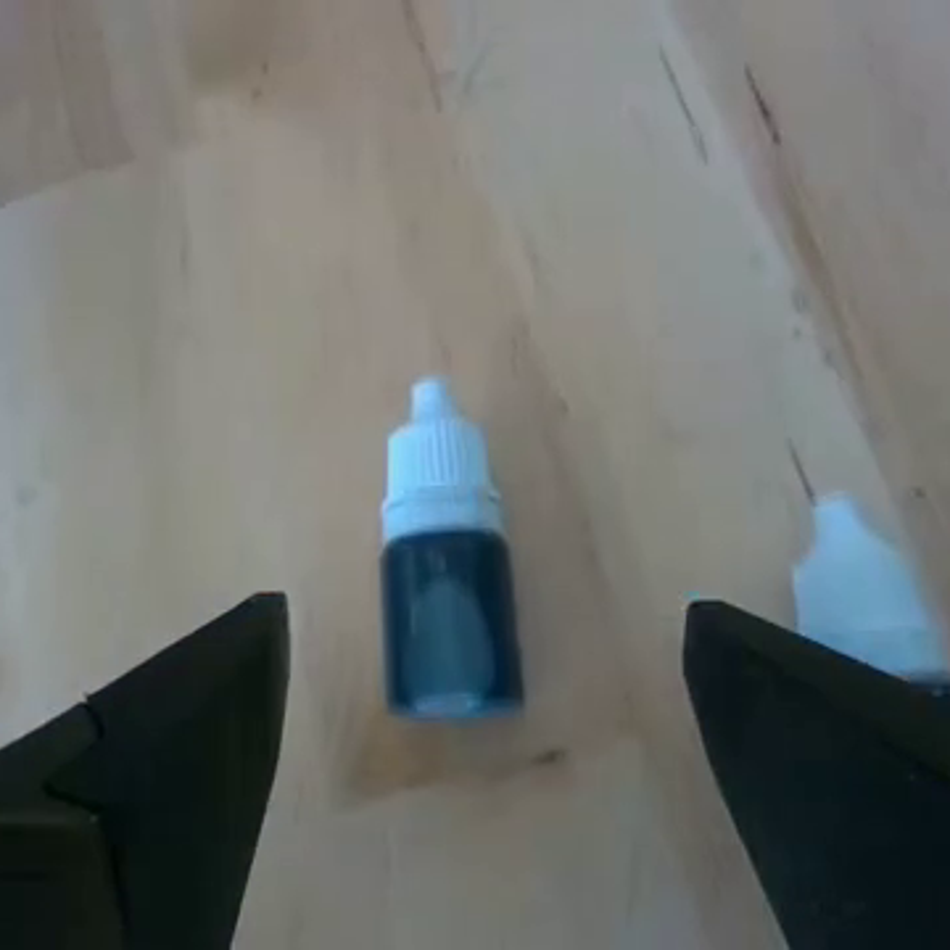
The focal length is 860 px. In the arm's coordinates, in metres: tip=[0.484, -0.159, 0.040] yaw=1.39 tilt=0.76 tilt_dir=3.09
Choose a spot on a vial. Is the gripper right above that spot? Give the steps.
Vial: at (444, 581)
Going straight down, the gripper lands at: (490, 633)
Gap right in the picture ≈ -0.005 m
Gap up in the picture ≈ 0.007 m
Picture right, in the arm's axes = (cos(yaw), sin(yaw)) = (cos(1.39), sin(1.39)) = (0.180, 0.984)
Picture up, in the arm's axes = (-sin(yaw), cos(yaw)) = (-0.984, 0.180)
Move = gap right * picture right + gap up * picture up = -0.005 * (0.180, 0.984) + 0.007 * (-0.984, 0.180) = (-0.008, -0.004) m
Goal = tip + move = (0.484, -0.159) + (-0.008, -0.004) = (0.476, -0.163) m
Distance to move = sqrt((-0.008)^2 + (-0.004)^2) = 0.009 m
Lined up (within 0.02 m)? 0.009 < 0.02, so yes
